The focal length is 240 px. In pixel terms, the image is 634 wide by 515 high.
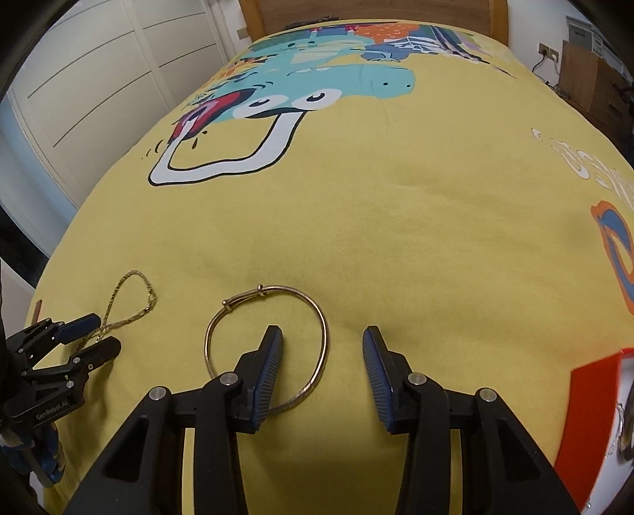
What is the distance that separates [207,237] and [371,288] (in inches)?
4.73

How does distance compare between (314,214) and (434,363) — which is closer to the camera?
(434,363)

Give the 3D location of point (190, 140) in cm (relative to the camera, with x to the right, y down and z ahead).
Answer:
(-19.3, -19.1, 28.4)

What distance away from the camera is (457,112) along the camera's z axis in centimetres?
20.2

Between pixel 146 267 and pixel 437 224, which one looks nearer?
pixel 437 224

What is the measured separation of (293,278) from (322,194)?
0.06 metres

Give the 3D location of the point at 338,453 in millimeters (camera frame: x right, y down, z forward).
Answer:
(7, 79, 84)

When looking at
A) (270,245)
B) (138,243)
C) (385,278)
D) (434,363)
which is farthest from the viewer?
(138,243)

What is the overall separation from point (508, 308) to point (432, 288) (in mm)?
44

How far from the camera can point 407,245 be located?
125 millimetres

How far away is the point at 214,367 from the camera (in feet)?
0.38

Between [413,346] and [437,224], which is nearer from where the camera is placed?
[413,346]

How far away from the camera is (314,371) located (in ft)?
0.34

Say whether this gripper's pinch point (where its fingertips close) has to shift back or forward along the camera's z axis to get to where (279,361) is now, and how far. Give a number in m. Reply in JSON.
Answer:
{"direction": "back", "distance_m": 0.022}

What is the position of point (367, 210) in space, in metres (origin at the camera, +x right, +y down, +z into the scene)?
(0.027, -0.036, 0.142)

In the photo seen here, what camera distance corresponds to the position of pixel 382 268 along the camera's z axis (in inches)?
4.79

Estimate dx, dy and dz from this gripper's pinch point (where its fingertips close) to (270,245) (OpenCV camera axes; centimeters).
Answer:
(-3.2, -5.1, 1.6)

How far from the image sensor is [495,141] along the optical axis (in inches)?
6.48

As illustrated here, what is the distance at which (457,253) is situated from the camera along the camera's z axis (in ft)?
0.38

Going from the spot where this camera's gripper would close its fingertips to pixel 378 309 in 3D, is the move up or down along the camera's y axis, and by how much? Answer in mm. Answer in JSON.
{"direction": "up", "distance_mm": 18}

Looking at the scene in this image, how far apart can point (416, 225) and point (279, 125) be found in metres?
0.19

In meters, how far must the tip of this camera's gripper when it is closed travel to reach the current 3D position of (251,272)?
0.06

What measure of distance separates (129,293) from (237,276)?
11.2cm

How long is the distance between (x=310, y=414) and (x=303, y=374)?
0.064 feet

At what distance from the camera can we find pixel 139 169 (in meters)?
0.30

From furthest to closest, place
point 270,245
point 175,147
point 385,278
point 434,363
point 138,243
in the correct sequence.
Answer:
point 175,147 > point 138,243 > point 270,245 > point 385,278 > point 434,363

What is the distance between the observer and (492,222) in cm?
12.0
